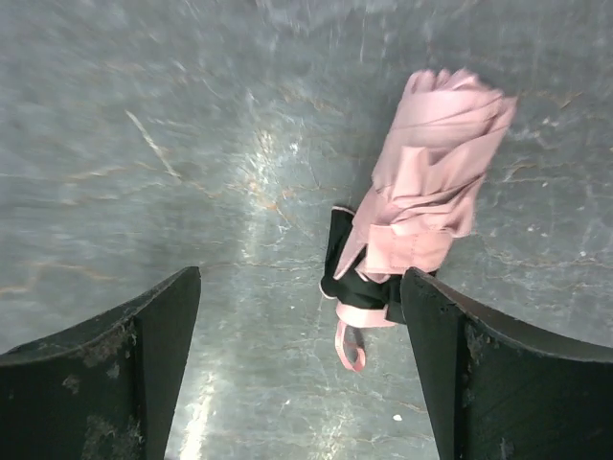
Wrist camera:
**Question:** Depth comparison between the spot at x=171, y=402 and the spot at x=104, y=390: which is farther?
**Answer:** The spot at x=171, y=402

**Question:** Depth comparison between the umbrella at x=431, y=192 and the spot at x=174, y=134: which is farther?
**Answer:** The spot at x=174, y=134

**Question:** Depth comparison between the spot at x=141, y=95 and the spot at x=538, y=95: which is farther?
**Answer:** The spot at x=141, y=95

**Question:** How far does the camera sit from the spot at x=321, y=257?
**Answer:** Roughly 0.302 m

